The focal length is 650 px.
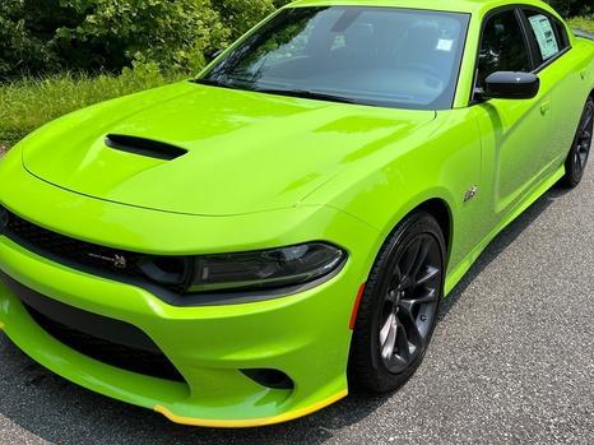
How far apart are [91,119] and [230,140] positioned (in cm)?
88

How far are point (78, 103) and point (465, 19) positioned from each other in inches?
175

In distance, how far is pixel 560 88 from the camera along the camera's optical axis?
13.5ft

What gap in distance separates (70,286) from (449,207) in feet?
5.12

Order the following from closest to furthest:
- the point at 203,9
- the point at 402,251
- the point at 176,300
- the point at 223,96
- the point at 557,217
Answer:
1. the point at 176,300
2. the point at 402,251
3. the point at 223,96
4. the point at 557,217
5. the point at 203,9

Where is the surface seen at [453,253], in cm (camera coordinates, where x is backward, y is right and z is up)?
(-296, 71, -14)

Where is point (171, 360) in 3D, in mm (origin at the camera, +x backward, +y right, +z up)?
(-2137, -407, -446)

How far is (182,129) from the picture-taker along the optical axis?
2776 millimetres

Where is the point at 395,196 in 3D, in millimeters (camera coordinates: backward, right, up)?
(-2405, 367, 95)

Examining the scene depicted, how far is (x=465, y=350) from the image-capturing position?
116 inches

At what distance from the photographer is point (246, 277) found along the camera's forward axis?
2105 mm

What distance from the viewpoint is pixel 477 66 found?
3225mm

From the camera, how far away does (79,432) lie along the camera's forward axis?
7.84 feet

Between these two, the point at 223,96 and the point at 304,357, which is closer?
the point at 304,357

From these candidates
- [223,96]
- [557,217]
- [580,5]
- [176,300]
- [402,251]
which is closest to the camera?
[176,300]

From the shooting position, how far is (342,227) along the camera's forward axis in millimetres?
2191

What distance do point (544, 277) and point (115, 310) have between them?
2.49m

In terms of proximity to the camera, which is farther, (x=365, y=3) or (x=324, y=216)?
(x=365, y=3)

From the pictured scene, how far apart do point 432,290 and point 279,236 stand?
38.7 inches

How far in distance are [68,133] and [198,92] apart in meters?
0.75

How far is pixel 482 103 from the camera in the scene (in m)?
3.14

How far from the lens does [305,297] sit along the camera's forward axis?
2098 mm

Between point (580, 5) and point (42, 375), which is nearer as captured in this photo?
point (42, 375)
